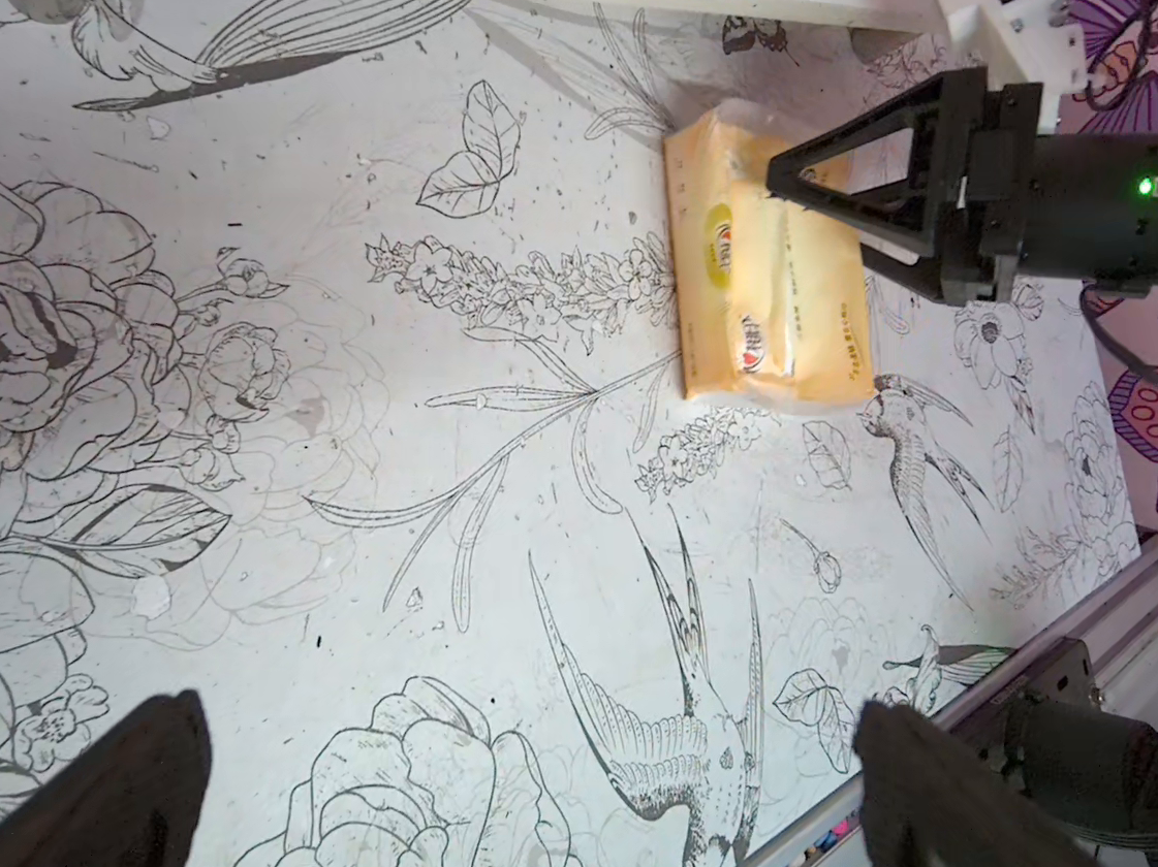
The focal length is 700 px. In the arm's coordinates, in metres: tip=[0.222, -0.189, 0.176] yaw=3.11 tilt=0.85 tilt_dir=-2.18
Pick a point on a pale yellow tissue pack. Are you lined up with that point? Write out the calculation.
Pale yellow tissue pack: at (769, 265)
Spot straight below the gripper: (277, 602)
Offset right in the image ≈ 0.208 m
Offset up in the image ≈ 0.135 m
Image right, in the arm's axes = (cos(yaw), sin(yaw)) = (cos(3.11), sin(3.11)) = (-1.000, 0.032)
Image up, in the arm's axes = (-sin(yaw), cos(yaw)) = (-0.032, -1.000)
Move = offset right * image right + offset up * image up = 0.208 * (-1.000, 0.032) + 0.135 * (-0.032, -1.000) = (-0.212, -0.128) m
Goal = tip + move = (0.222, -0.189) + (-0.212, -0.128) = (0.010, -0.317) m
Distance to move = sqrt((-0.212)^2 + (-0.128)^2) = 0.248 m
Lined up (within 0.02 m)? 0.248 >= 0.02, so no
